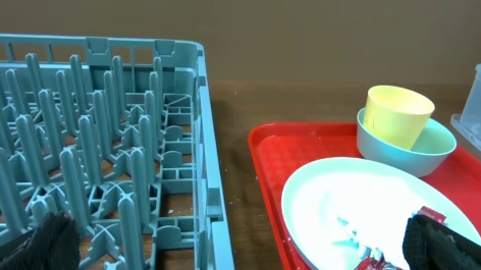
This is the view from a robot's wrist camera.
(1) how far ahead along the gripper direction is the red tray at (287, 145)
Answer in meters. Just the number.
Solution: 0.317
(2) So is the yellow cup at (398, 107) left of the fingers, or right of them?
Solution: right
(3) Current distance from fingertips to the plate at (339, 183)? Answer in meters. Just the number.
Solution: 0.306
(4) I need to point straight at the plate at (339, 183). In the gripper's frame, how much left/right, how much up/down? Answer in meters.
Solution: 0.112 right, then 0.162 down
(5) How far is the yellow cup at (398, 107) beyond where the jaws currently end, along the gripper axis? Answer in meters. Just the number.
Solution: 0.300
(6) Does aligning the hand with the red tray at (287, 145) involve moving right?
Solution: Yep.
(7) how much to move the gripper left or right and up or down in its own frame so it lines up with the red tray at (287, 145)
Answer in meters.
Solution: 0.062 right, then 0.160 down
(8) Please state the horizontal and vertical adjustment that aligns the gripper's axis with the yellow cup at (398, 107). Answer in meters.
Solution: 0.193 right, then 0.096 down
